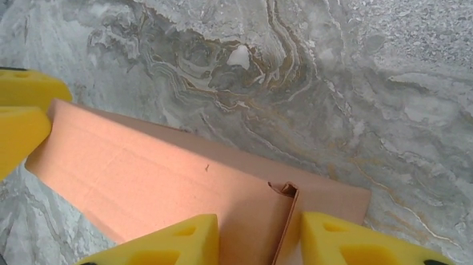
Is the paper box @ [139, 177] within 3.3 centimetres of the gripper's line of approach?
No.

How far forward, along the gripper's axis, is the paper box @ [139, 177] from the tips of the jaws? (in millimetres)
25

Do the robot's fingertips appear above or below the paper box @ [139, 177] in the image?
Below.

